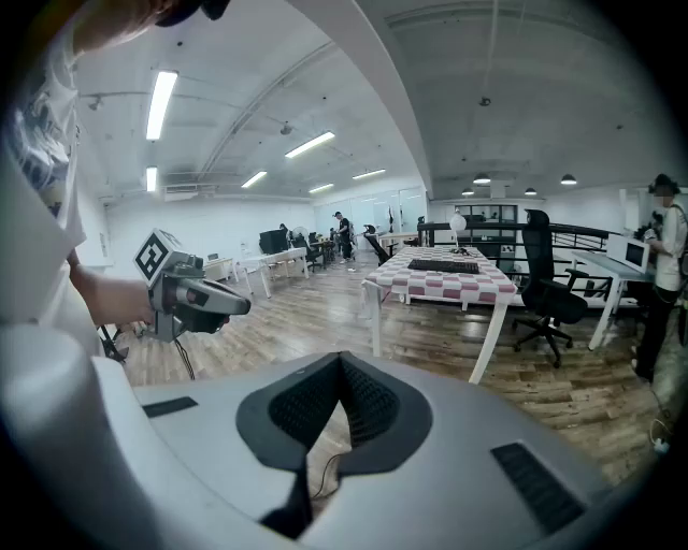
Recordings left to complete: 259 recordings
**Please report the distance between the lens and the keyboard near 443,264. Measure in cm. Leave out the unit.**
96

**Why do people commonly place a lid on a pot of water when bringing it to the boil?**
A lid traps heat and steam, so the water boils sooner.

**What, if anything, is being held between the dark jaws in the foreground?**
The jaws in the foreground are not holding anything.

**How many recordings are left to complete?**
There are 259 recordings left to complete.

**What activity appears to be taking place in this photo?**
Operating hand-held grippers in an office

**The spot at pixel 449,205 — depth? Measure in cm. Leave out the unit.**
702

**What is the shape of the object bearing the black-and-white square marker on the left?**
A cube

